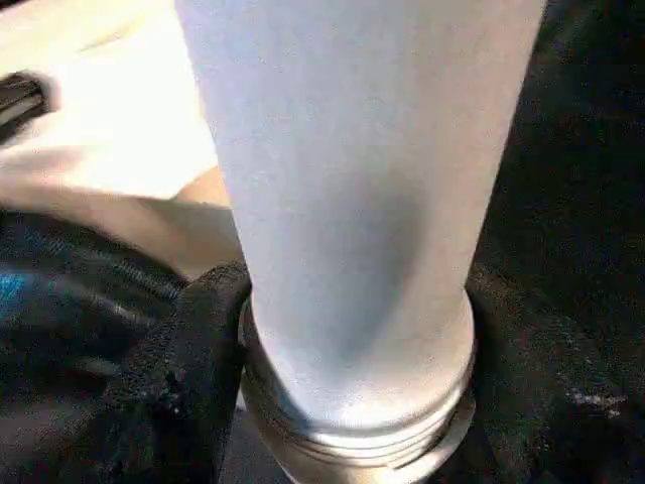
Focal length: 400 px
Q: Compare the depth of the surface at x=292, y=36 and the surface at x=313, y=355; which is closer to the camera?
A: the surface at x=292, y=36
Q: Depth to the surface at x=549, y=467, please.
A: approx. 6.3 centimeters
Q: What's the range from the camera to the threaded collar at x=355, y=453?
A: approx. 8.0 centimeters
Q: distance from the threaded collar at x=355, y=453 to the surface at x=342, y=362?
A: approx. 2.2 centimeters
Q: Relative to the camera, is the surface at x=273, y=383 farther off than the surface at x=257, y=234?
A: yep
